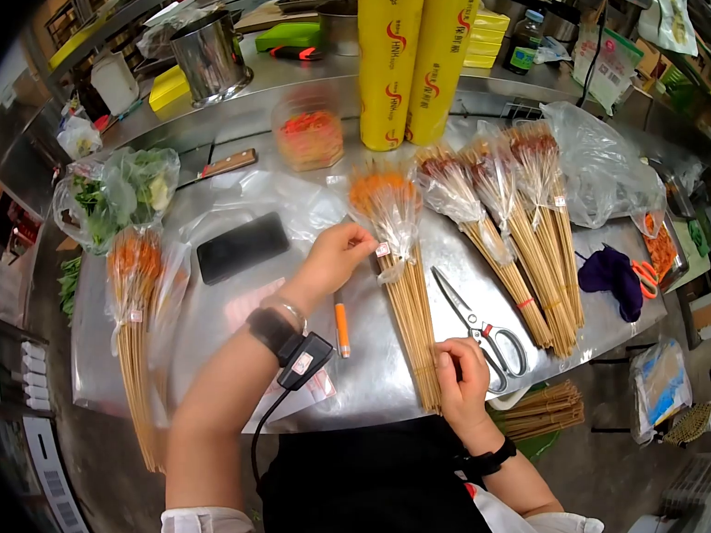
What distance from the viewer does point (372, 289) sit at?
0.435 m

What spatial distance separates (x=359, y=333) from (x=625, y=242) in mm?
673

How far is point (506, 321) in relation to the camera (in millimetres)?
392

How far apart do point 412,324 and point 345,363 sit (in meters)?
0.112

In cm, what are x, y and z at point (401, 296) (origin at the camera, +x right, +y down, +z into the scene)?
(6.4, 4.1, 38.7)

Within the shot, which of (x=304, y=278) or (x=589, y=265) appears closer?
(x=304, y=278)

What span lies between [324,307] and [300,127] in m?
0.340

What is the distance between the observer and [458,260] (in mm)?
445

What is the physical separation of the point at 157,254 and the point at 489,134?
0.608 meters

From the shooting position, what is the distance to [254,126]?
1.822ft

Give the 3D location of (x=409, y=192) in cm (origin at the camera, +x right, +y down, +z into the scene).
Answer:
(8.4, -11.8, 43.1)

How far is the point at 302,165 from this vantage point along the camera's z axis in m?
0.492

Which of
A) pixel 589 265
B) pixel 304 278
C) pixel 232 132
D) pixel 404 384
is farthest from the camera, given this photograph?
pixel 232 132

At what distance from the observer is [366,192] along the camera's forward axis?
0.429m

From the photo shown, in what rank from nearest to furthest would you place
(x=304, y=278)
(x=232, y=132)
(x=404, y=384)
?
(x=304, y=278)
(x=404, y=384)
(x=232, y=132)

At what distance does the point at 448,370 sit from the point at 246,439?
338 millimetres

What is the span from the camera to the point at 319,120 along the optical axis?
0.490 metres

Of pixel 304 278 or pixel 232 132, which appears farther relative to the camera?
pixel 232 132

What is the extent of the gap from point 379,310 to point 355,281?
0.060 metres

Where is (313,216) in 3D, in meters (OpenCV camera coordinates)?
(-0.072, -0.085, 0.479)

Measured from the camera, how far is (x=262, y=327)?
0.917ft

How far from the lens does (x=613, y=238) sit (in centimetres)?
45.5

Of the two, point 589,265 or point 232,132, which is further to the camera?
point 232,132
